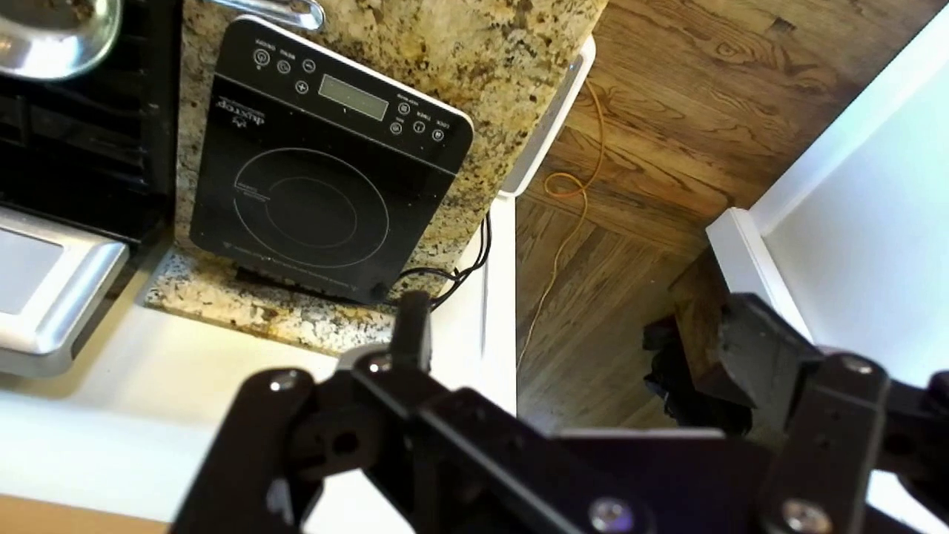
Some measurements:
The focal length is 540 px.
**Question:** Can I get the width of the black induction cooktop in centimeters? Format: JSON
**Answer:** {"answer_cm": 28.6}

